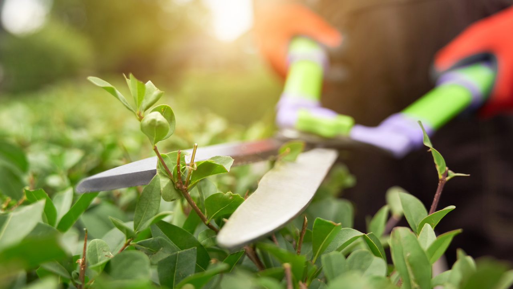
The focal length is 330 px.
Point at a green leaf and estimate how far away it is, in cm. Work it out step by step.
Position in the image: (147, 204)
Edge pixels: (137, 230), (158, 176)
Span in the image = sqrt((158 - 137)^2 + (230 - 176)^2) = 58 px
Actual span: about 4.2 cm
Distance = focal length * actual span / span in the image = 330 * 4.2 / 58 = 23.9 cm
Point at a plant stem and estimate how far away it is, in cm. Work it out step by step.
Position in the image: (188, 197)
Edge pixels: (178, 149), (215, 233)
Span in the image = sqrt((215 - 178)^2 + (233 - 149)^2) = 92 px
Actual span: about 6.4 cm
Distance = focal length * actual span / span in the image = 330 * 6.4 / 92 = 23.0 cm
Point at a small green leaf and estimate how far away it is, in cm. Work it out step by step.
Position in the image: (182, 241)
Edge pixels: (155, 222), (209, 261)
Span in the image = sqrt((209 - 155)^2 + (261 - 222)^2) = 67 px
Actual span: about 4.8 cm
Distance = focal length * actual span / span in the image = 330 * 4.8 / 67 = 23.6 cm
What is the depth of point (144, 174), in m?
0.25
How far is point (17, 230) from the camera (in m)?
0.19
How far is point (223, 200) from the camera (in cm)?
23.8
